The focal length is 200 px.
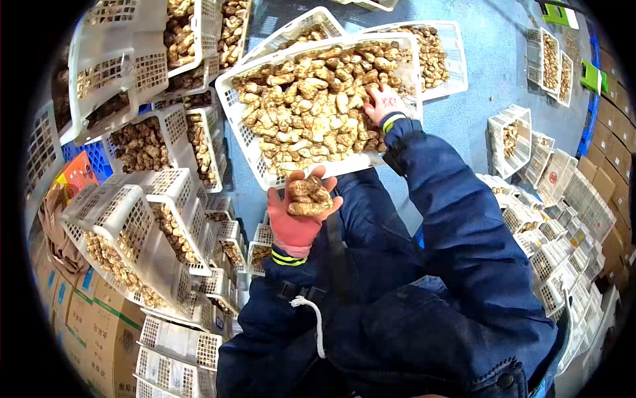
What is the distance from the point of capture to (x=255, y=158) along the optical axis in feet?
1.690

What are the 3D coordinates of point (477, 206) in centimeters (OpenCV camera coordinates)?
(21.1, 1.1, 24.4)

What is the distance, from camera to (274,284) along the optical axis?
32.2 centimetres

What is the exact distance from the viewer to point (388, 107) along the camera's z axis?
0.420 metres

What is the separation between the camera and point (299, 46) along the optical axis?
1.145ft

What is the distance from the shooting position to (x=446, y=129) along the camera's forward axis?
3.278ft

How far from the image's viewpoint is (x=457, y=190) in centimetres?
29.2

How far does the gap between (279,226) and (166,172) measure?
1.392 feet

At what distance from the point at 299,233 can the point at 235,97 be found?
0.379m

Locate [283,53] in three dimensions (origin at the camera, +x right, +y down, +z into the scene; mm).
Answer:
(-107, -314, 350)

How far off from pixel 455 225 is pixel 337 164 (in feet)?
1.248

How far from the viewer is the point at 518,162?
40.85 inches

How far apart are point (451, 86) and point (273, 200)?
3.136 feet

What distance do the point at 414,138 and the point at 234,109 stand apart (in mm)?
421

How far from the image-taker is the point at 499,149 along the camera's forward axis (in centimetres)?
97.0

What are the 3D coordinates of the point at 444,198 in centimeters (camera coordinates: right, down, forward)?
(18.4, -0.1, 30.1)

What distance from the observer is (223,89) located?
37.2 cm
